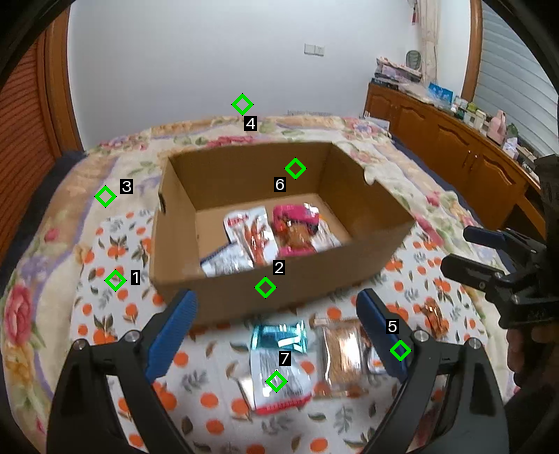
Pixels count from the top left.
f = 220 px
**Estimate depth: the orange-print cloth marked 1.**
About 27.1 cm

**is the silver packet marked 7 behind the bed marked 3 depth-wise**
No

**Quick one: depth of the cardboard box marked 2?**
About 20.7 cm

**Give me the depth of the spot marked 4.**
About 147.4 cm

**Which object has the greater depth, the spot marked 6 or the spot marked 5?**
The spot marked 6

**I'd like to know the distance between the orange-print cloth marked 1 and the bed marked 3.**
About 29.4 cm

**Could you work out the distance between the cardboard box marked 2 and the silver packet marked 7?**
About 10.7 cm

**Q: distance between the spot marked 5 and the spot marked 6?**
About 38.2 cm

